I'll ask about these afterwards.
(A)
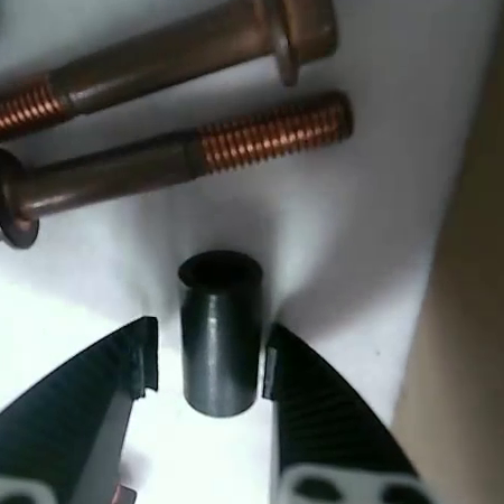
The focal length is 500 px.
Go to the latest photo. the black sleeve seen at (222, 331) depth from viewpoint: 11.6 cm
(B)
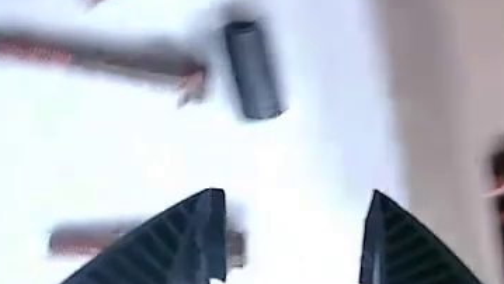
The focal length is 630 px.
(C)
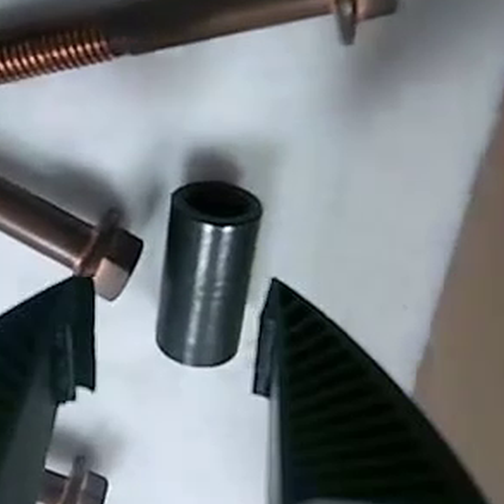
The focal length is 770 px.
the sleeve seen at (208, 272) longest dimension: 3.7 cm
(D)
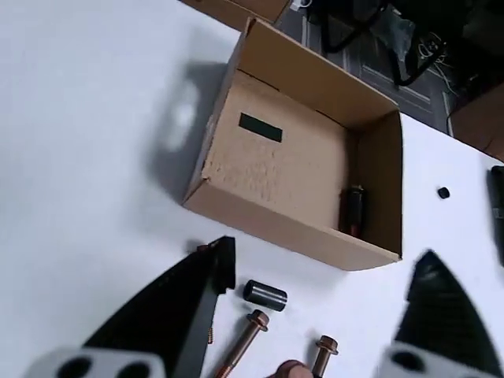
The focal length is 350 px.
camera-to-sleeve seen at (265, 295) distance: 29.3 cm
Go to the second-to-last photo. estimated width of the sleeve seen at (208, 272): 1.7 cm
